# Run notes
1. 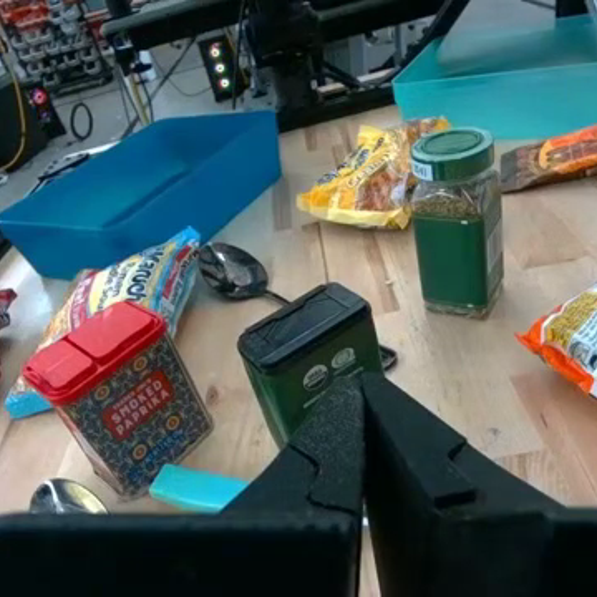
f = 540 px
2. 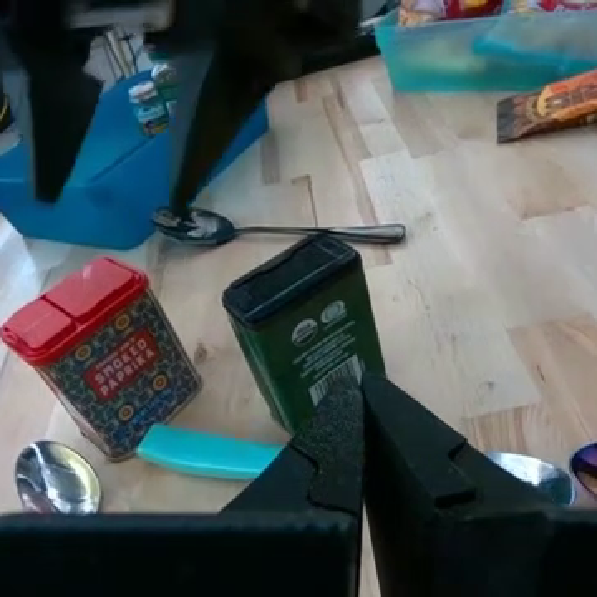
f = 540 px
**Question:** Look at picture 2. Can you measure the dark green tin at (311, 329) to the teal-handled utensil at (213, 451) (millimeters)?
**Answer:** about 80mm

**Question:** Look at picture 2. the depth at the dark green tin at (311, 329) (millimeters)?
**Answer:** about 225mm

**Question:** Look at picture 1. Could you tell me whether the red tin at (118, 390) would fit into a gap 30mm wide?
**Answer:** no

